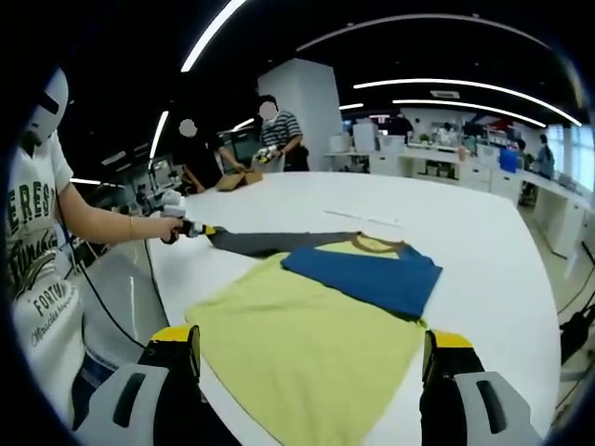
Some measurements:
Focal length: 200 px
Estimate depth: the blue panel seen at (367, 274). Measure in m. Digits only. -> 0.347
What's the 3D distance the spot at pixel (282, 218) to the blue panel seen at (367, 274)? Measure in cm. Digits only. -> 38.9
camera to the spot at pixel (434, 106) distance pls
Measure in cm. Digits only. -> 359.8
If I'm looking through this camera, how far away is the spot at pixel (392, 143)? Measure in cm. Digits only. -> 205.3
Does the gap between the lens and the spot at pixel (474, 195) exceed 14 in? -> Yes.
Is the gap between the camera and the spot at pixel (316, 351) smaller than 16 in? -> Yes.
